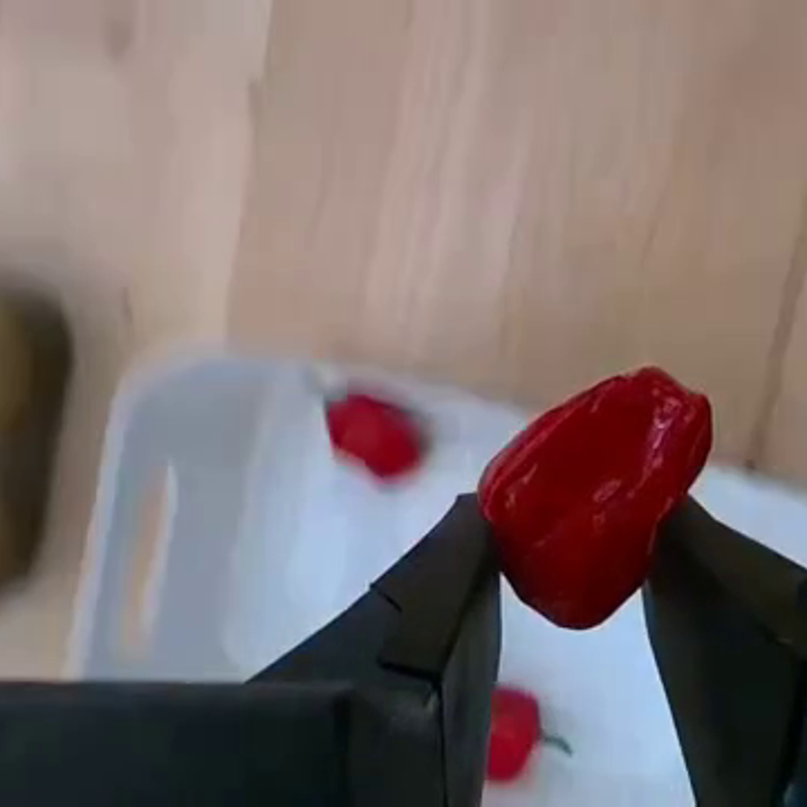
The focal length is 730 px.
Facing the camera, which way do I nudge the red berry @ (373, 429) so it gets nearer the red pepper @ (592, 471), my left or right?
left
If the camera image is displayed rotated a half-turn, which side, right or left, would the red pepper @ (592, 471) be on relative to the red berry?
left
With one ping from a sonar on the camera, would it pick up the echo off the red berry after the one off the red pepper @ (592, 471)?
yes
